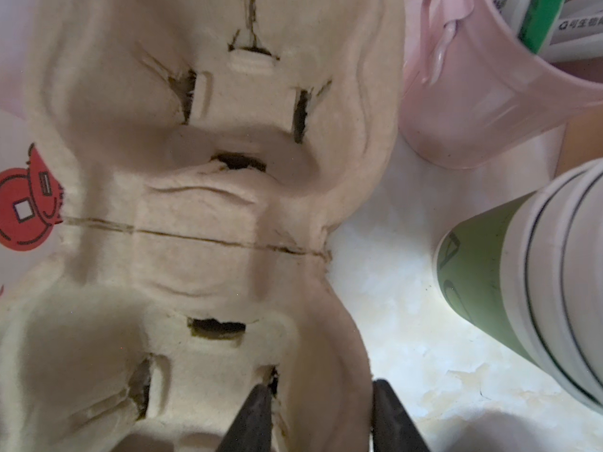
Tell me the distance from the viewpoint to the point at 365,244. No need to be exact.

22 cm

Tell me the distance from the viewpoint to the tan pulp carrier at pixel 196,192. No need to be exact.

9 cm

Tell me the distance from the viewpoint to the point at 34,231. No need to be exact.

15 cm

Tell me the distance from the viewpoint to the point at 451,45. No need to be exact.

14 cm

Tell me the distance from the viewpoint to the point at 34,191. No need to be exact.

15 cm

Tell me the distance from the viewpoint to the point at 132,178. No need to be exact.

9 cm

